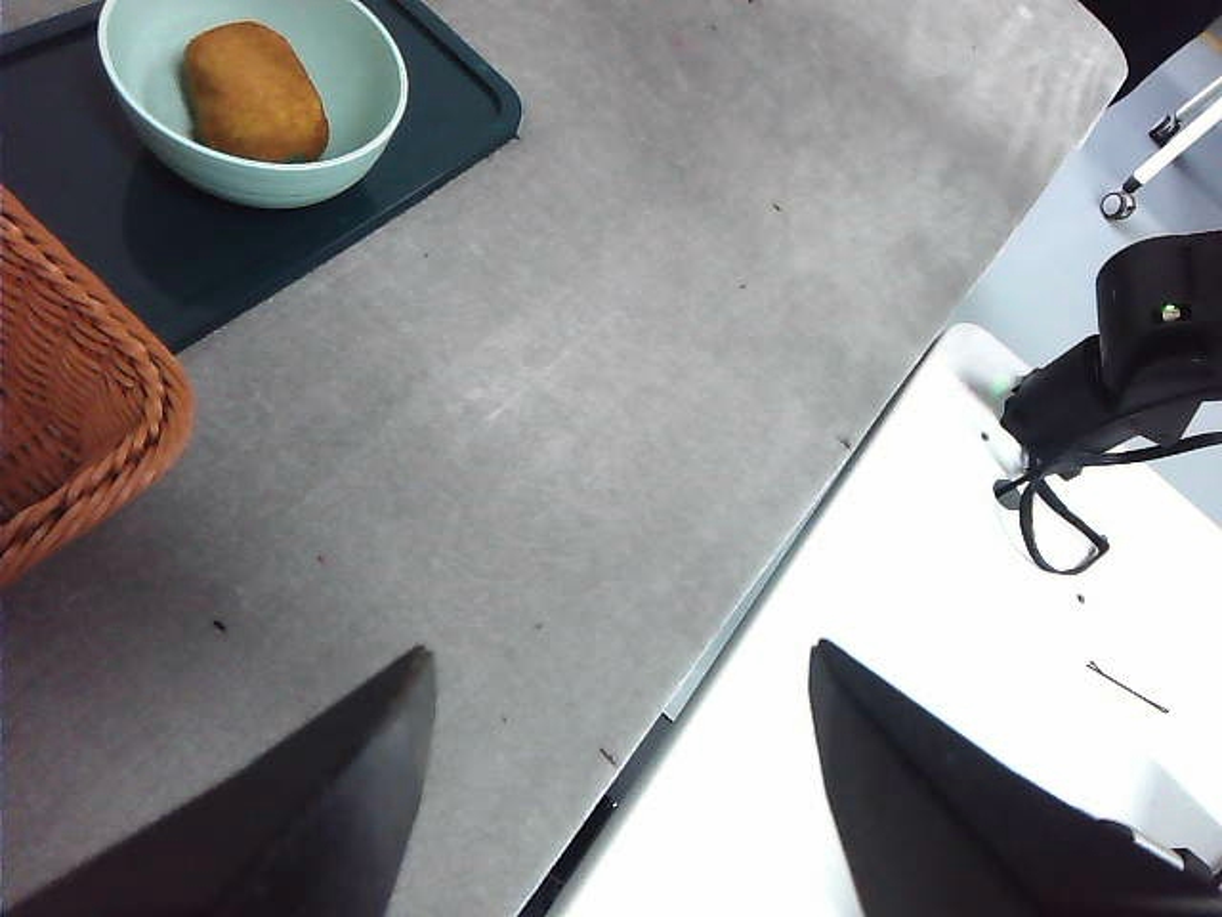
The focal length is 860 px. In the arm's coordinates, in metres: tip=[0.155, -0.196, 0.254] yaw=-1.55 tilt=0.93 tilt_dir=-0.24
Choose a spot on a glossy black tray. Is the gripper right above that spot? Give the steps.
Glossy black tray: at (184, 256)
Where the gripper would land: (423, 853)
Error right in the image ≈ -0.130 m
Error up in the image ≈ 0.230 m
Image right, in the arm's axes = (cos(yaw), sin(yaw)) = (cos(-1.55), sin(-1.55)) = (0.021, -1.000)
Image up, in the arm's axes = (-sin(yaw), cos(yaw)) = (1.000, 0.021)
Move = error right · image right + error up · image up = -0.130 · (0.021, -1.000) + 0.230 · (1.000, 0.021) = (0.227, 0.135) m
Target = tip + move = (0.155, -0.196) + (0.227, 0.135) = (0.382, -0.061) m
Distance to move = √(0.227² + 0.135²) = 0.264 m
Lined up (within 0.02 m)? 0.264 ≥ 0.02, so no
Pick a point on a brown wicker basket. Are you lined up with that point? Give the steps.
Brown wicker basket: at (96, 400)
Where the gripper would land: (423, 853)
Error right in the image ≈ -0.134 m
Error up in the image ≈ 0.135 m
Image right, in the arm's axes = (cos(yaw), sin(yaw)) = (cos(-1.55), sin(-1.55)) = (0.021, -1.000)
Image up, in the arm's axes = (-sin(yaw), cos(yaw)) = (1.000, 0.021)
Move = error right · image right + error up · image up = -0.134 · (0.021, -1.000) + 0.135 · (1.000, 0.021) = (0.132, 0.137) m
Target = tip + move = (0.155, -0.196) + (0.132, 0.137) = (0.287, -0.059) m
Distance to move = √(0.132² + 0.137²) = 0.190 m
Lined up (within 0.02 m)? 0.190 ≥ 0.02, so no
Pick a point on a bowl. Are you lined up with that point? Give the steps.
Bowl: at (346, 48)
Where the gripper would land: (423, 853)
Error right in the image ≈ -0.081 m
Error up in the image ≈ 0.339 m
Image right, in the arm's axes = (cos(yaw), sin(yaw)) = (cos(-1.55), sin(-1.55)) = (0.021, -1.000)
Image up, in the arm's axes = (-sin(yaw), cos(yaw)) = (1.000, 0.021)
Move = error right · image right + error up · image up = -0.081 · (0.021, -1.000) + 0.339 · (1.000, 0.021) = (0.337, 0.088) m
Target = tip + move = (0.155, -0.196) + (0.337, 0.088) = (0.492, -0.108) m
Distance to move = √(0.337² + 0.088²) = 0.348 m
Lined up (within 0.02 m)? 0.348 ≥ 0.02, so no
